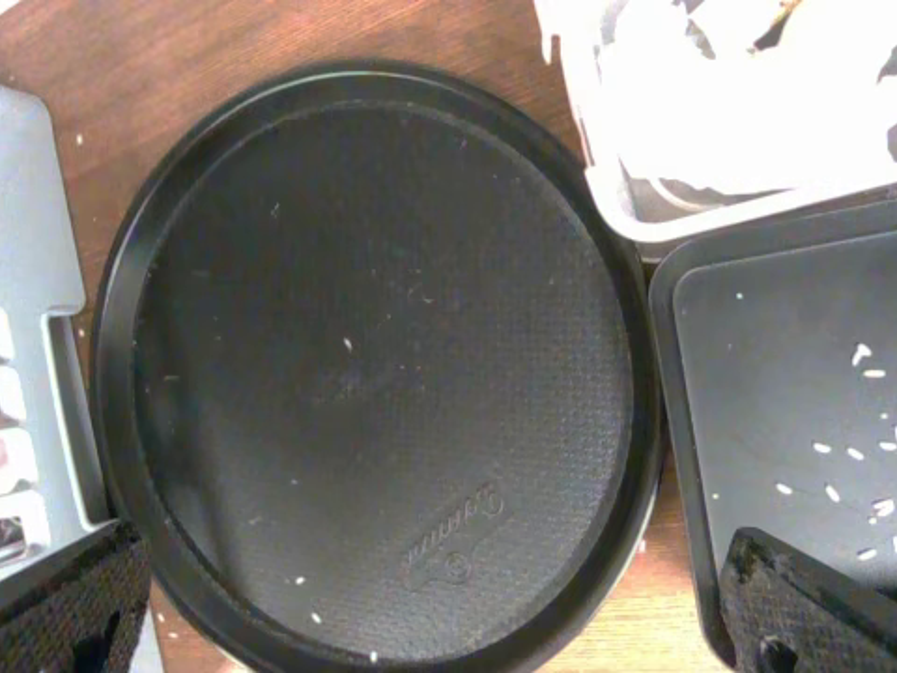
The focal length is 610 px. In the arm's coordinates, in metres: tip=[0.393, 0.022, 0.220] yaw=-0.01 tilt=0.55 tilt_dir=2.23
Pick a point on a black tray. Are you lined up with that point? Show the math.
Black tray: at (783, 290)
Going straight down, the gripper lands at: (593, 405)
Error right in the image ≈ 0.083 m
Error up in the image ≈ 0.056 m
Image right, in the arm's axes = (cos(yaw), sin(yaw)) = (cos(-0.01), sin(-0.01)) = (1.000, -0.010)
Image up, in the arm's axes = (-sin(yaw), cos(yaw)) = (0.010, 1.000)
Move = error right · image right + error up · image up = 0.083 · (1.000, -0.010) + 0.056 · (0.010, 1.000) = (0.084, 0.055) m
Goal = tip + move = (0.393, 0.022) + (0.084, 0.055) = (0.477, 0.077) m
Distance to move = √(0.084² + 0.055²) = 0.100 m
Lined up (within 0.02 m)? 0.100 ≥ 0.02, so no
